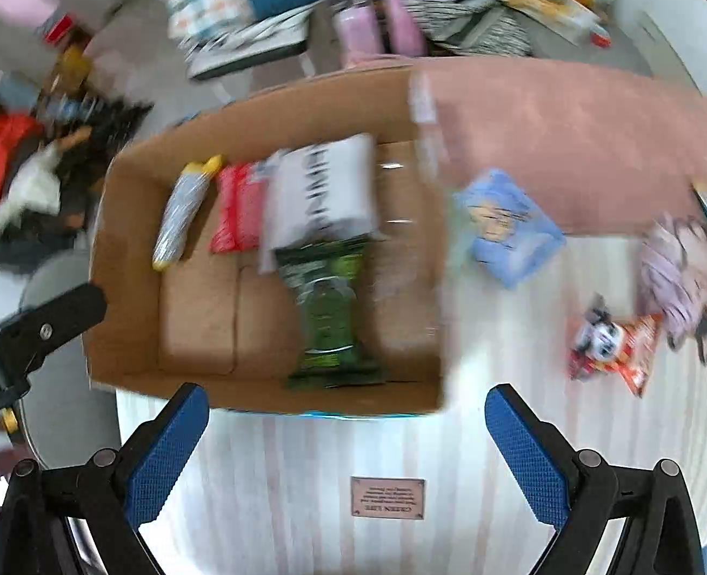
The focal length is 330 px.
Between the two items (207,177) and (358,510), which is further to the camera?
(207,177)

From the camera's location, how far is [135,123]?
1452 millimetres

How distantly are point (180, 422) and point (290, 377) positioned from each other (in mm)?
190

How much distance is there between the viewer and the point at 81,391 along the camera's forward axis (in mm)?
353

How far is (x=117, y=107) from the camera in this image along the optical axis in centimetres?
125.8

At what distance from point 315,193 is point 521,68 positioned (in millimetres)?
296

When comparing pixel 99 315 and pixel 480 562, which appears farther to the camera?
pixel 480 562

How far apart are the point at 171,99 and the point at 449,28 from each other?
1526 mm

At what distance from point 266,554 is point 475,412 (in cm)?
29.5

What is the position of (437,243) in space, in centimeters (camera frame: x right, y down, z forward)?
(5.9, -3.1, 22.8)

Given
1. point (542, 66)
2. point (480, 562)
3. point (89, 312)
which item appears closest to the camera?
point (89, 312)

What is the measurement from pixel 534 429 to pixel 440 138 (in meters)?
0.30

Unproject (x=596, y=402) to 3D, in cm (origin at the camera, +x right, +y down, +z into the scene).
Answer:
(23.0, 10.8, 23.9)

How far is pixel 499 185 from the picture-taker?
25.8 centimetres

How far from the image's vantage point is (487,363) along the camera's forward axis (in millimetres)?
272

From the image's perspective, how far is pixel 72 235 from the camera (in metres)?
1.42

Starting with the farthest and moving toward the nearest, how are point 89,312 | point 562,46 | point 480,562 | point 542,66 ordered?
point 562,46 > point 542,66 > point 480,562 > point 89,312

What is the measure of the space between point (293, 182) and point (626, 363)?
0.33 meters

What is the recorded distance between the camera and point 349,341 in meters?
0.25

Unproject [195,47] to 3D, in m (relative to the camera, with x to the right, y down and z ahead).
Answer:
(-0.535, -0.824, 0.828)

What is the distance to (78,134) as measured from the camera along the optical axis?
3.625 ft

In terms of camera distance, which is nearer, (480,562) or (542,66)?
(480,562)

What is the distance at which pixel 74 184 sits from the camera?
4.106ft
